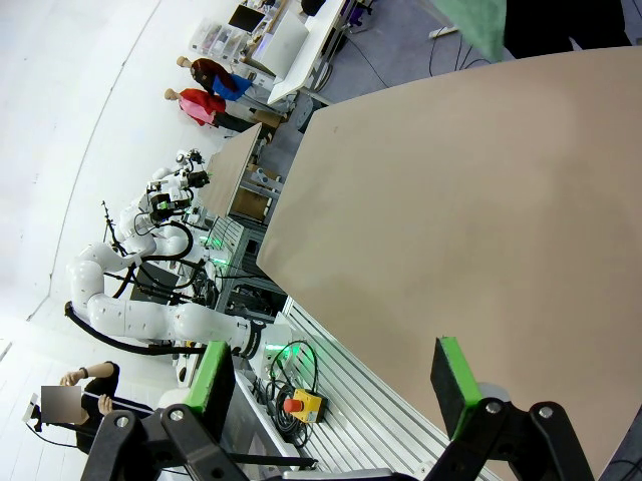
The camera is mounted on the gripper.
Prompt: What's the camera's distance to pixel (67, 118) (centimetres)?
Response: Close to 420.0 centimetres.

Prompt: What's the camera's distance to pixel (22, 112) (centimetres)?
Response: Close to 377.5 centimetres.

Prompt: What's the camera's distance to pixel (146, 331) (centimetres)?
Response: Close to 94.8 centimetres.

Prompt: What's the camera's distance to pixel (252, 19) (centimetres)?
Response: Close to 382.2 centimetres.

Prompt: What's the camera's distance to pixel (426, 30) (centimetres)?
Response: Close to 238.5 centimetres.

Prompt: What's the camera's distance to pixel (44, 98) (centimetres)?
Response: Close to 392.2 centimetres.

